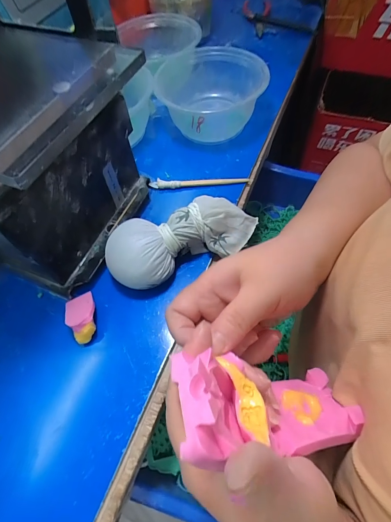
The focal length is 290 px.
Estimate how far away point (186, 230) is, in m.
0.258
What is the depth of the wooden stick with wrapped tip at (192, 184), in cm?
34.3
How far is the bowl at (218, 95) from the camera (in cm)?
38.1
